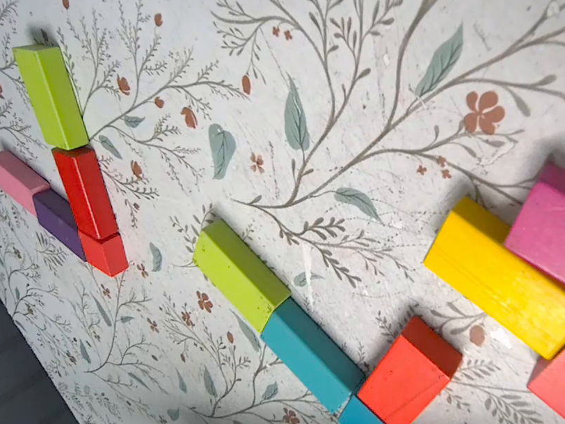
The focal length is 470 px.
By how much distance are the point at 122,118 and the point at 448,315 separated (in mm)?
230

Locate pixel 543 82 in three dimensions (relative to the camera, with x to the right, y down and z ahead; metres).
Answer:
(0.084, -0.039, 0.137)

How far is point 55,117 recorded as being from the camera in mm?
346

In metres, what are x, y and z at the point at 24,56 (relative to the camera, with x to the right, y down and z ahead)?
(-0.154, -0.091, 0.340)

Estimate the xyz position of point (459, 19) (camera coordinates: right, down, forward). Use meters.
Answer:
(0.060, -0.061, 0.149)

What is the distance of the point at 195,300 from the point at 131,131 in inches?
4.52

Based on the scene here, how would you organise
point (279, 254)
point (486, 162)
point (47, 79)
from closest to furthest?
point (486, 162)
point (279, 254)
point (47, 79)

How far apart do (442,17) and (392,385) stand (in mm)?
159

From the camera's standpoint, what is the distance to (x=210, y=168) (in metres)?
0.280

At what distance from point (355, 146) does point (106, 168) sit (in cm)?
21.6

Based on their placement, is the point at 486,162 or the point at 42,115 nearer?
the point at 486,162

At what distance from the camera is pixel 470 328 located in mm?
196

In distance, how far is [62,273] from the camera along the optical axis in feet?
1.653

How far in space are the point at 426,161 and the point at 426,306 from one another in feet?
0.223

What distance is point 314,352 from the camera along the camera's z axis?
10.24 inches

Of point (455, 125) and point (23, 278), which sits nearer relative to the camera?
point (455, 125)

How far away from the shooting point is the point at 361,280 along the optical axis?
0.232 m

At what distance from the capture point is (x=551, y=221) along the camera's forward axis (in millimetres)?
138

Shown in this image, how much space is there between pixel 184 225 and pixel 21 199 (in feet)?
0.630

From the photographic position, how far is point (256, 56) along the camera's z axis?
0.727 feet

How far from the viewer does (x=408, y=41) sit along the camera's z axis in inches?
6.52

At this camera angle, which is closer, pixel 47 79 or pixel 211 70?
pixel 211 70

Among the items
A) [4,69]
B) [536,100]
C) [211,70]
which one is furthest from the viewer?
[4,69]
